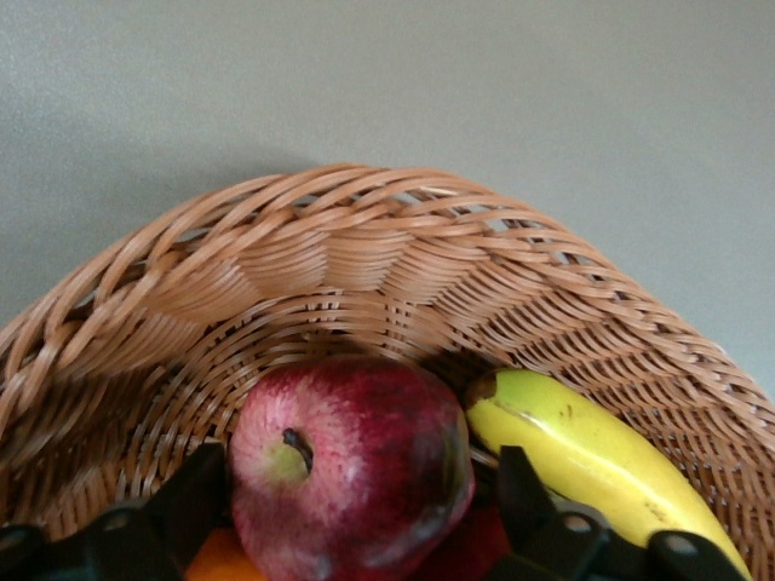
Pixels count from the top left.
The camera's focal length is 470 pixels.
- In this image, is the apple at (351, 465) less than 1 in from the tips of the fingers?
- Nope
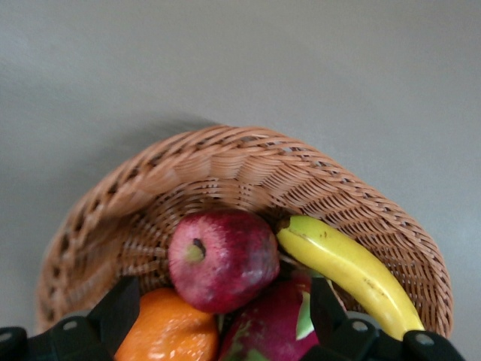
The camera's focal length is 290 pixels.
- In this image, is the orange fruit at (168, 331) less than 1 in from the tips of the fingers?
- Nope
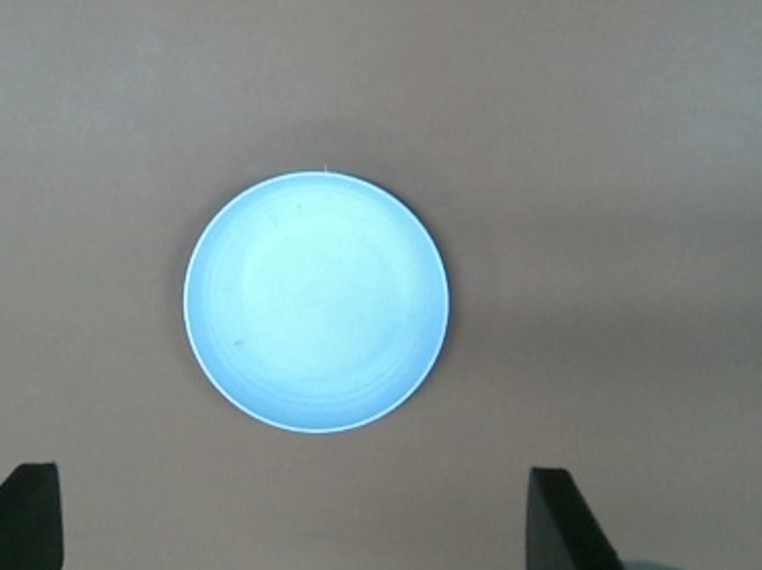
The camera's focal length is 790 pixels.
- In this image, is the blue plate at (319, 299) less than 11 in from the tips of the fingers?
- Nope
